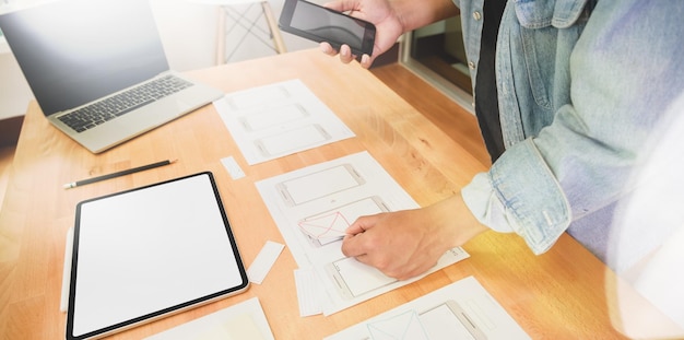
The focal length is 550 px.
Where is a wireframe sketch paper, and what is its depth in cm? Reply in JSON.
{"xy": [328, 220], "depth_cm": 84.5}
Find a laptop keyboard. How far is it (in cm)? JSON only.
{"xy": [122, 103], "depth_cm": 109.6}
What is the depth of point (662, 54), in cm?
57.8
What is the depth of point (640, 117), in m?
0.600
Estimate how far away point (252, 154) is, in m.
0.988
